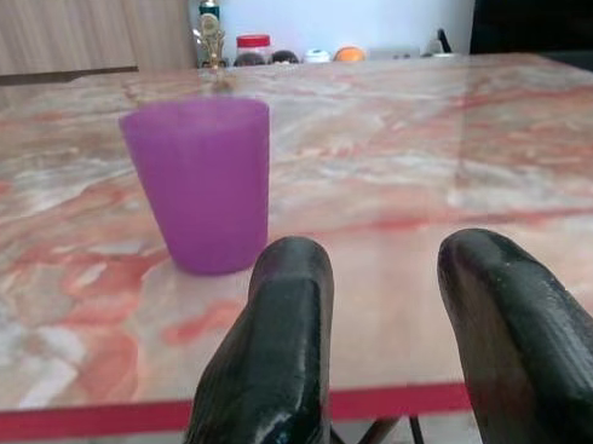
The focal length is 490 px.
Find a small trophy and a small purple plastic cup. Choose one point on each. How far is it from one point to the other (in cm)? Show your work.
Small trophy: at (216, 40), depth ≈ 150.7 cm
Small purple plastic cup: at (200, 149), depth ≈ 22.7 cm
Gap across the image ≈ 72.5 cm
Depth gap = 150.7 − 22.7 = 128.0 cm
Straight-line distance = √(gap across the image² + depth gap²) = √(72.5² + 128.0²) = 147.1 cm
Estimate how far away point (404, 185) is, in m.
0.377
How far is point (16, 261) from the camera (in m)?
0.300
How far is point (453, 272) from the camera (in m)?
0.095
